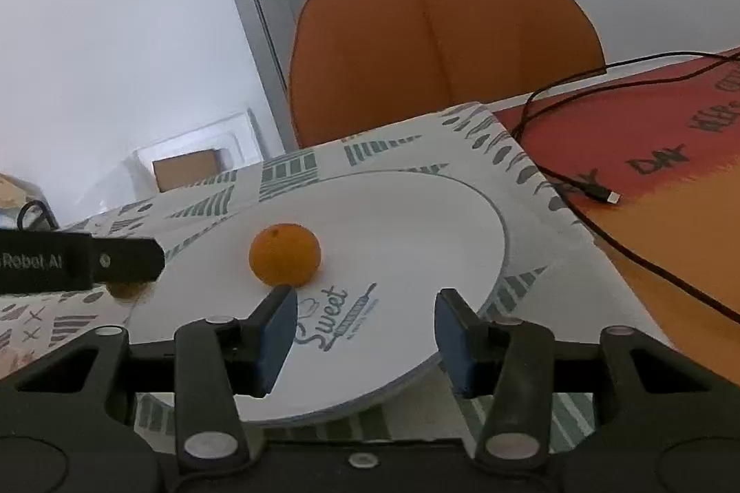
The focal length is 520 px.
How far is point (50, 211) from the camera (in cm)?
182.3
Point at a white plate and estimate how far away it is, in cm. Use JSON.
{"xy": [400, 237], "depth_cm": 31.2}
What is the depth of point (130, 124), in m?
1.745
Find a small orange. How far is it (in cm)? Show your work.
Location: (285, 253)
Edges: (249, 255), (321, 255)
Apparent size = 321 - 249 = 72 px
Actual size ≈ 4.4 cm
Depth = focal length * actual size / apparent size = 520 * 4.4 / 72 = 31.8 cm
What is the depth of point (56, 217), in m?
1.836
